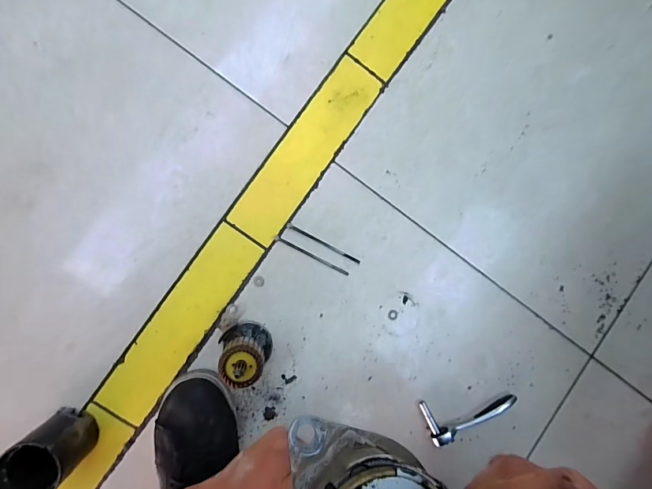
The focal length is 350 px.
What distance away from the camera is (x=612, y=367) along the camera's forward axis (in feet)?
1.94

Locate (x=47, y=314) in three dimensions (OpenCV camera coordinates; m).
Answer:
(-0.379, 0.095, 0.478)

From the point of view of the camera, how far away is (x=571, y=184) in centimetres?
57.3

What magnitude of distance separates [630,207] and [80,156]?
0.86m

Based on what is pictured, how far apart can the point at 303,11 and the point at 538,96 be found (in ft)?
1.29

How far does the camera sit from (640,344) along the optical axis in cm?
59.8

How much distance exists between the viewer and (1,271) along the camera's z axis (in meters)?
0.47

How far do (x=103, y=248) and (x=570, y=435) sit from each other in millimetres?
771

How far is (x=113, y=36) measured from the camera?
487 millimetres

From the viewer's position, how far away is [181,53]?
1.626ft

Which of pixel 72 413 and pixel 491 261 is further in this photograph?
pixel 491 261

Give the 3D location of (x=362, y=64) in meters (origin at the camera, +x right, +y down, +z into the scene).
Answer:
(0.055, -0.269, 0.527)

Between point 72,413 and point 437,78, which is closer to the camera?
point 72,413

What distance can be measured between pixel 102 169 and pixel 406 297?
1.550ft

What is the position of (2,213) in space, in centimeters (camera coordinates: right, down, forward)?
(-43.2, -4.1, 46.8)

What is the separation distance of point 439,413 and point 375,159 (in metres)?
0.41

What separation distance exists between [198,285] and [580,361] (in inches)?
24.37

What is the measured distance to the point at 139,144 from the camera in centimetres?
48.8

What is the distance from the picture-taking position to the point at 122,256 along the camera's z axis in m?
0.49

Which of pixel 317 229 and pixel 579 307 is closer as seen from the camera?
pixel 317 229

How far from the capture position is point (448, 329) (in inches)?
21.45
